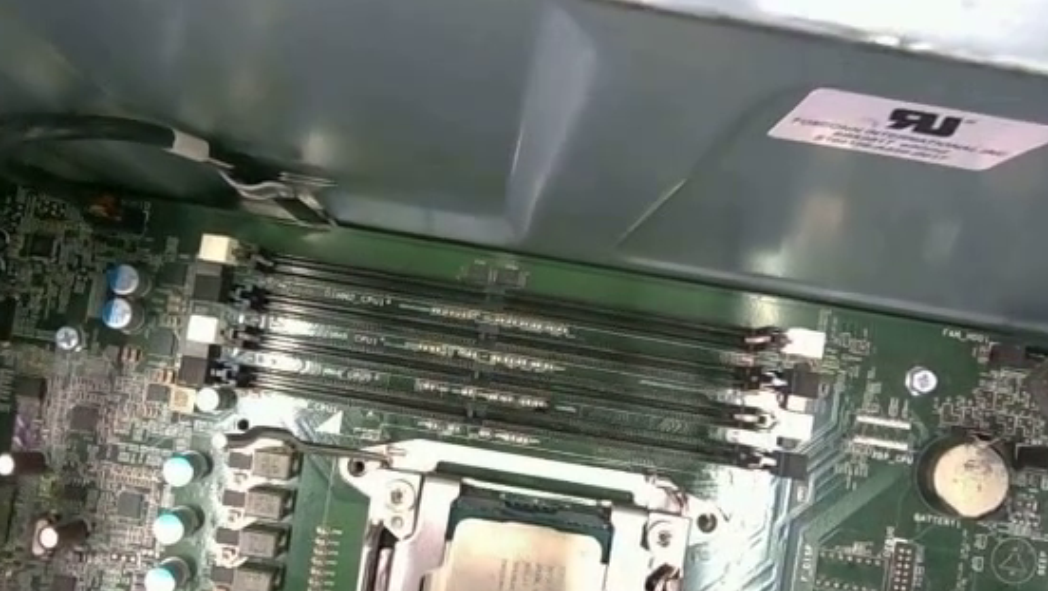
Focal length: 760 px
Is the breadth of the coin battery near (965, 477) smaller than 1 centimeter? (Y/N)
N
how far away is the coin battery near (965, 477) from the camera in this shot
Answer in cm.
Close to 19.5 centimeters.
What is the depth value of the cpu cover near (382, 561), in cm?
Approximately 19.5 centimeters.
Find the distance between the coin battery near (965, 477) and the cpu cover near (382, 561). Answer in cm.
Around 15.4 centimeters, point to point.
